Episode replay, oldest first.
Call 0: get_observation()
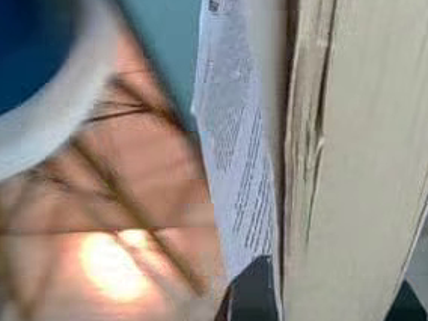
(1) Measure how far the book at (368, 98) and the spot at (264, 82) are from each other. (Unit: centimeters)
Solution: 1.1 cm.
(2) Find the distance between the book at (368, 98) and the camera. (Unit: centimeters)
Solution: 6.1 cm.
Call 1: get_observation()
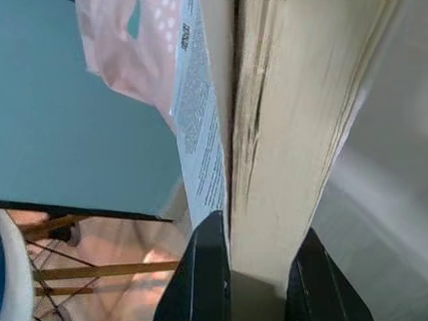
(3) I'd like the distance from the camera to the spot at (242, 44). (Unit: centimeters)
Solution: 6.1 cm.
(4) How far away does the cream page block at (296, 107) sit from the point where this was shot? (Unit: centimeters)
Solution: 6.3 cm.
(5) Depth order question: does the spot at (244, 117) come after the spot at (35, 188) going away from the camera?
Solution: No.
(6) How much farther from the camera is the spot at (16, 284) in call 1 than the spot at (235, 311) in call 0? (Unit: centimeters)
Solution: 77.3 cm.
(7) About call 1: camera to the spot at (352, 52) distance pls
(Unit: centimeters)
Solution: 6.0 cm.
